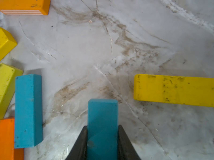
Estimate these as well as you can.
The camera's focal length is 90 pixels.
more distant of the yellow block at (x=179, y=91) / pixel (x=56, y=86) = Pixel (x=56, y=86).
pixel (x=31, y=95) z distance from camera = 119 millimeters.
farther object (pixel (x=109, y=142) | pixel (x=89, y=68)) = Pixel (x=89, y=68).
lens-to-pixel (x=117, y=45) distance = 131 millimeters.
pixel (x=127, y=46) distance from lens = 130 millimeters.
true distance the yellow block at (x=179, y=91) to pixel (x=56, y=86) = 159 millimeters.
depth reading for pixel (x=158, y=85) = 106 millimeters.
